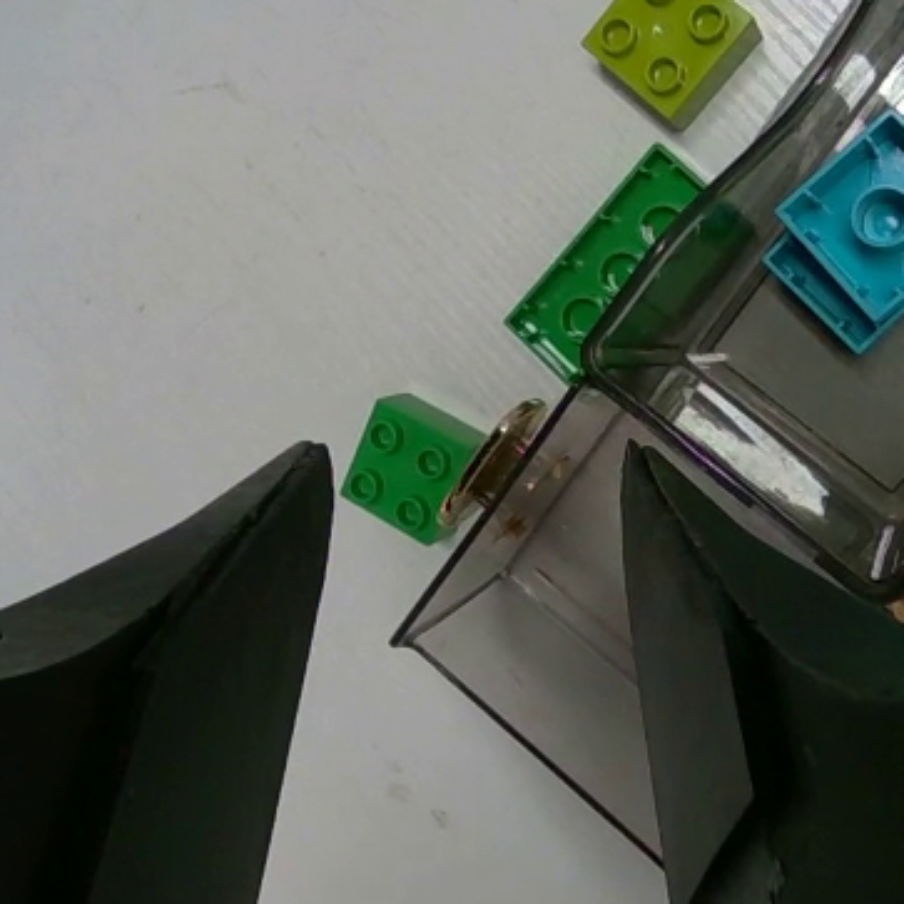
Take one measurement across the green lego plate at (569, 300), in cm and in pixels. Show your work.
Physical span: about 6.3 cm
Opposite edges: (536, 353), (689, 173)
Apparent span = sqrt((689 - 536)^2 + (353 - 173)^2) = 236 px
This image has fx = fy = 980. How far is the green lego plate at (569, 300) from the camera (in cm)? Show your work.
Depth = focal length * physical span / apparent span = 980 * 6.3 / 236 = 26.2 cm
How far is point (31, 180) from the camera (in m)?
0.34
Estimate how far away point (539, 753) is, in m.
0.29
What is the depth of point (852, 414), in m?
0.25
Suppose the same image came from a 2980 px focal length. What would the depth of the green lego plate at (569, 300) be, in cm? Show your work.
Depth = focal length * physical span / apparent span = 2980 * 6.3 / 236 = 79.6 cm
